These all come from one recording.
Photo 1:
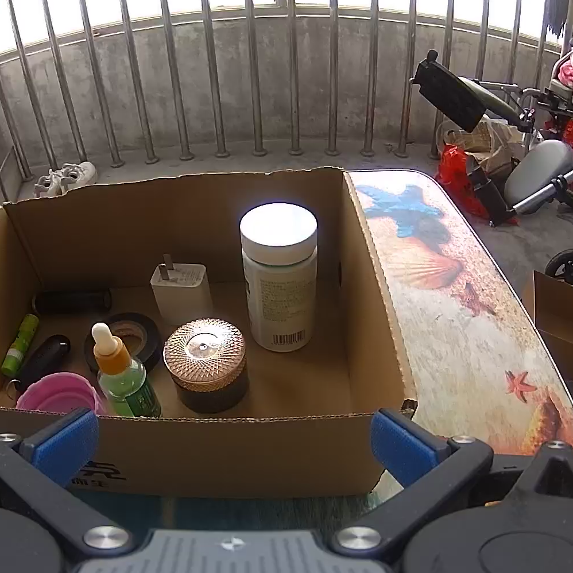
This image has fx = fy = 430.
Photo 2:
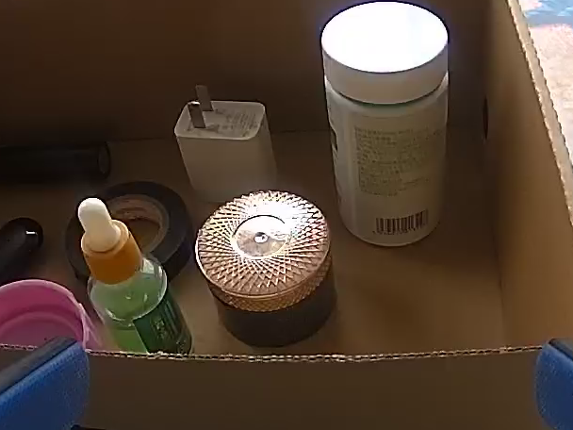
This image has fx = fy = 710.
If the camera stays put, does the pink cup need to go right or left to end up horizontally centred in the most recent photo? right
